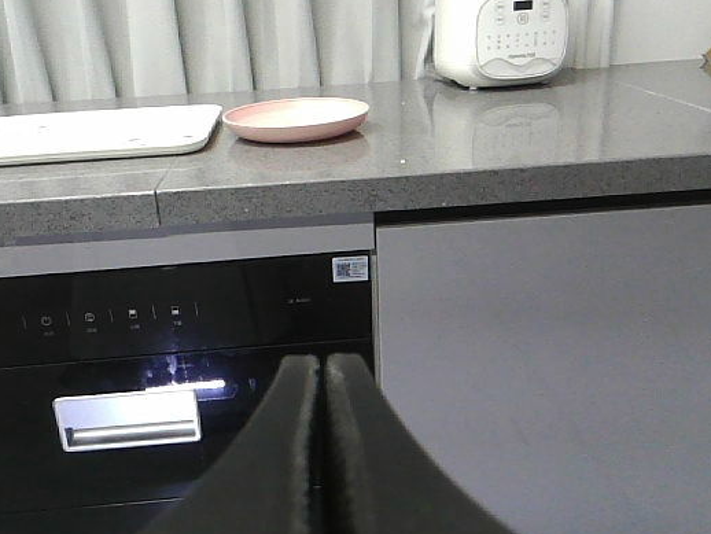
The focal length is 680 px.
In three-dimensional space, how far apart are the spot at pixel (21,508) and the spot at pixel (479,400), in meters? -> 0.590 m
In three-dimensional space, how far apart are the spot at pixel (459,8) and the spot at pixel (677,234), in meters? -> 0.524 m
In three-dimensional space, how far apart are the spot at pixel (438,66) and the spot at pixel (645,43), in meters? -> 0.444 m
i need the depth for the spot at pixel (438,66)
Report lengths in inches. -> 47.1 in
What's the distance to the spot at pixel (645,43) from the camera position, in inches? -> 52.7 in
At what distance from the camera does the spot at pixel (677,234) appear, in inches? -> 30.7 in
